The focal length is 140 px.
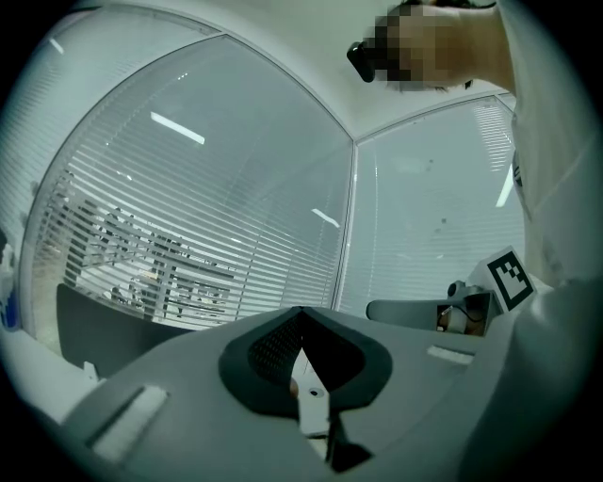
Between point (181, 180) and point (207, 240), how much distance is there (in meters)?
0.193

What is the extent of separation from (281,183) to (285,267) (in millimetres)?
338

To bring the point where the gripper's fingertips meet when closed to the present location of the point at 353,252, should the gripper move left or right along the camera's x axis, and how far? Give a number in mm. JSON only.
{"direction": "right", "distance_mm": 277}

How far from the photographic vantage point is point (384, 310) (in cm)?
12.6

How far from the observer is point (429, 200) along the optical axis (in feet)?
1.717

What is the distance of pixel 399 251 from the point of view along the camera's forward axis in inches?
22.59

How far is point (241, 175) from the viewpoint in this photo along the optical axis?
0.443m

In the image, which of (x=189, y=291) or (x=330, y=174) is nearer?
(x=189, y=291)

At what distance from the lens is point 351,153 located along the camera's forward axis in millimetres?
967

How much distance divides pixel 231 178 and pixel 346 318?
1.613 ft

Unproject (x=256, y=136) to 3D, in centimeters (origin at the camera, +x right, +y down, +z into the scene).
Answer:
(-17.7, -39.9, 47.8)

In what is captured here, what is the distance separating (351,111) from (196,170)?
1518mm

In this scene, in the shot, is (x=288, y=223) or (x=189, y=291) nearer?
(x=189, y=291)

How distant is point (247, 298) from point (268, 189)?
15.53 inches

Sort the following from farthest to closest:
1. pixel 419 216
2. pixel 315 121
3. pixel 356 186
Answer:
pixel 356 186, pixel 315 121, pixel 419 216

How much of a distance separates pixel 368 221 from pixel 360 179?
1.115ft

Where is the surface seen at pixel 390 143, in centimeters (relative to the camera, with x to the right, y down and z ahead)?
(60.9, -65.0, 77.7)

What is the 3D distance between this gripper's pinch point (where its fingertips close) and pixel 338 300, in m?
0.679

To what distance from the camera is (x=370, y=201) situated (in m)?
0.774

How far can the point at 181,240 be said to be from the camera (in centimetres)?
32.0

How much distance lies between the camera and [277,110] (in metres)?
0.541

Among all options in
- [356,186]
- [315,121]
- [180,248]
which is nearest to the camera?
[180,248]

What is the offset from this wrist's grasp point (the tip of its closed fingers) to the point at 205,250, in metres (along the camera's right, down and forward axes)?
(-0.283, -0.016, 0.254)

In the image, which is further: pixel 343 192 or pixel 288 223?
pixel 343 192

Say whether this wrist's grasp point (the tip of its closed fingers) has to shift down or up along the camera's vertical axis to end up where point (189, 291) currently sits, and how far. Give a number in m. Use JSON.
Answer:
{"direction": "down", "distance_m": 0.096}

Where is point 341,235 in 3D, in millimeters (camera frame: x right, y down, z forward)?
(226, -12, 790)

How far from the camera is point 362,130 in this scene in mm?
1023
